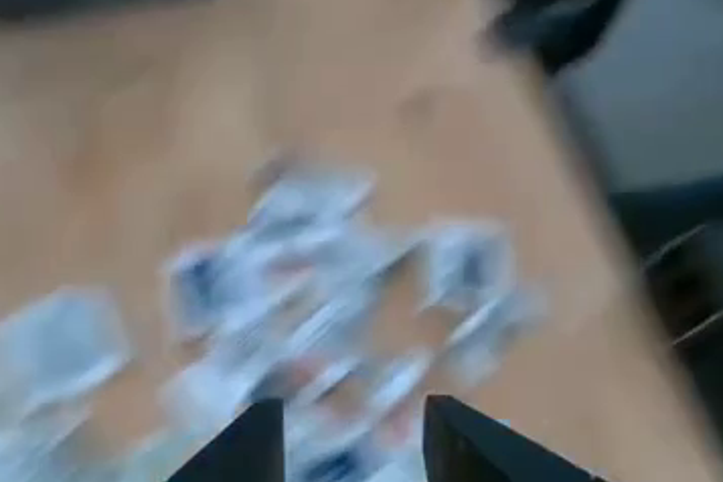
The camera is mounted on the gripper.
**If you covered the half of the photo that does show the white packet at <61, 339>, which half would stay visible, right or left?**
right

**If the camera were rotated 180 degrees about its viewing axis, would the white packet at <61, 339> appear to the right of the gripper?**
yes

